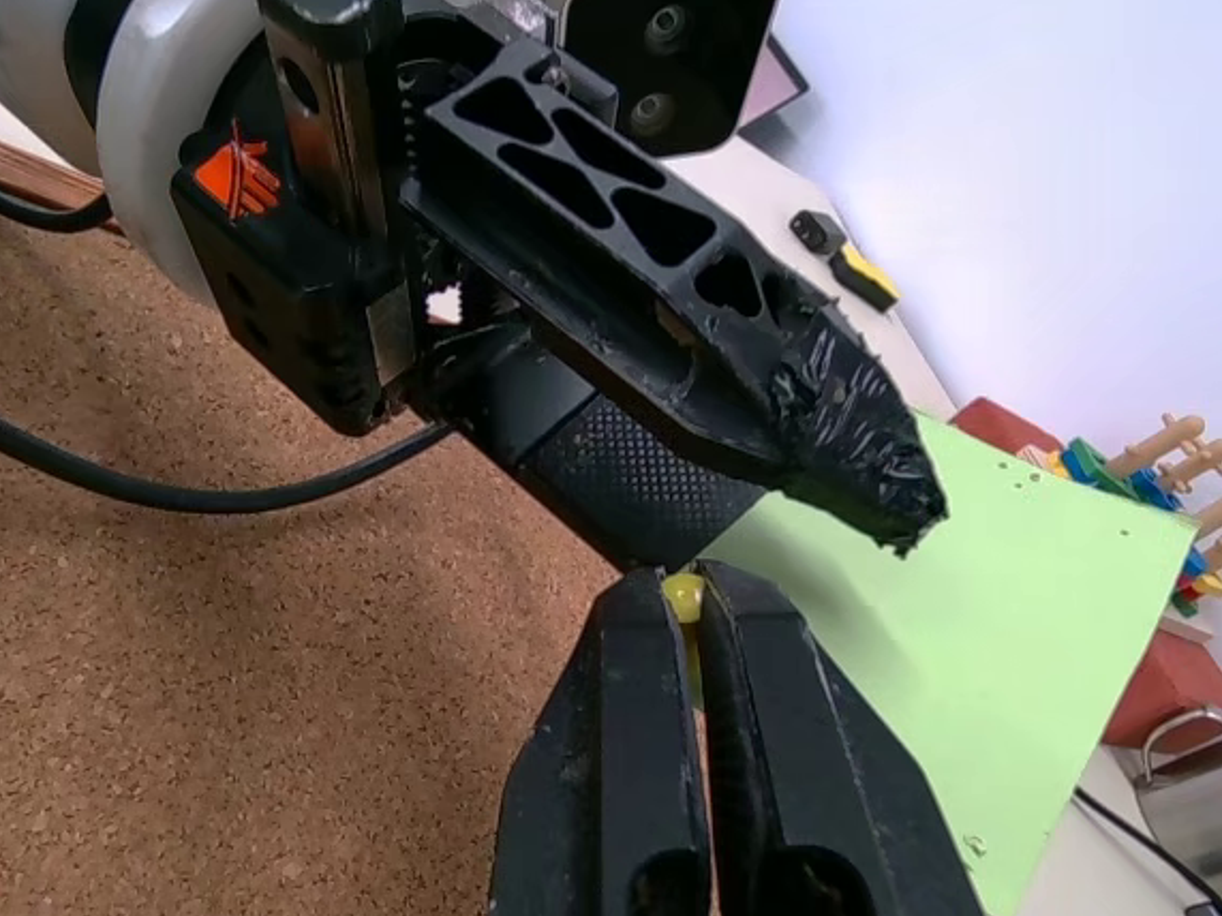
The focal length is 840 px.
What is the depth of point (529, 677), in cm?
23.4
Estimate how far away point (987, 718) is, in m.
0.113
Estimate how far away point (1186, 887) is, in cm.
42.8
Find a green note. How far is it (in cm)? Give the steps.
Location: (991, 643)
Opposite edges: (723, 536), (1103, 725)
Size in the image = √((1103 - 723)² + (725 - 536)²) = 424 px
Physical size ≈ 5.8 cm
Depth = focal length × physical size / size in the image = 840 × 5.8 / 424 = 11.5 cm
